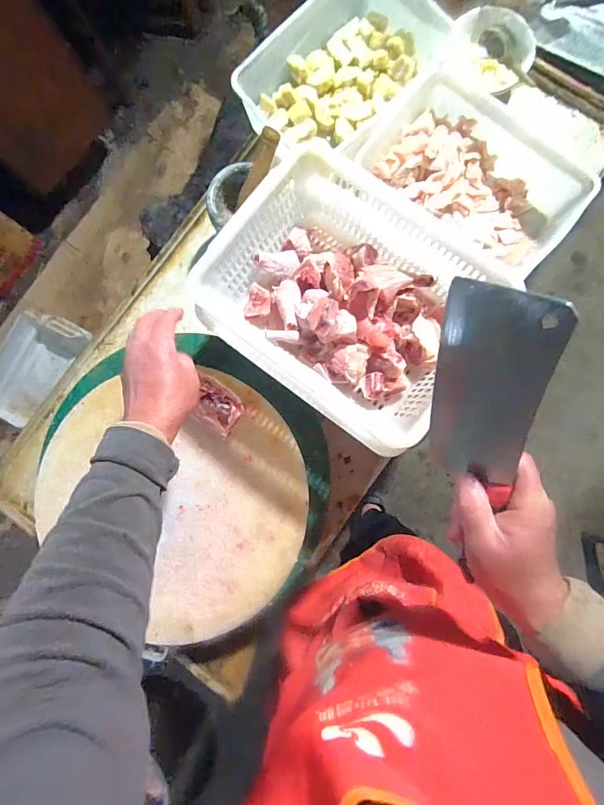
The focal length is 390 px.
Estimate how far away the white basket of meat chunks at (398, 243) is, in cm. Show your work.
Edges: (199, 259), (428, 426)
Physical span ≈ 36.5 cm
Span in pixels = √((428 − 199)² + (426 − 259)²) = 283 px
Depth = focal length × physical span / span in pixels = 390 × 36.5 / 283 = 50.3 cm
